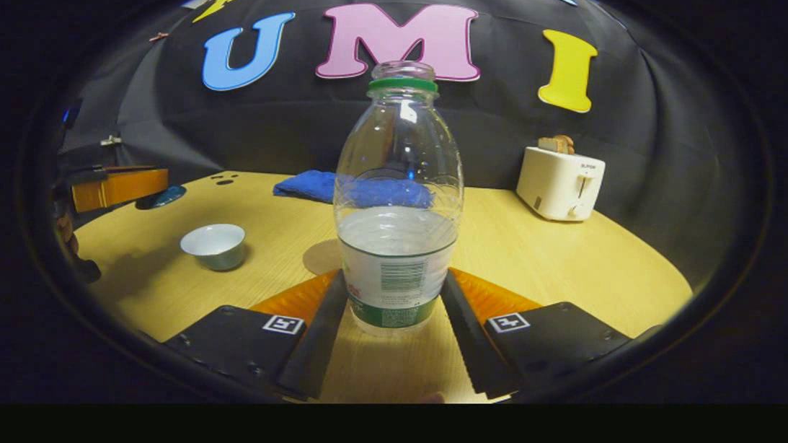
Prompt: To help someone find the bottle at 399,187, should I tell them to look left of the toaster in the image?
(A) yes
(B) no
Response: A

Prompt: If you number the objects in this photo along a horizontal line so that the toaster gets a smaller number than the bottle at 399,187, do you start counting from the right or left?
(A) left
(B) right
Response: B

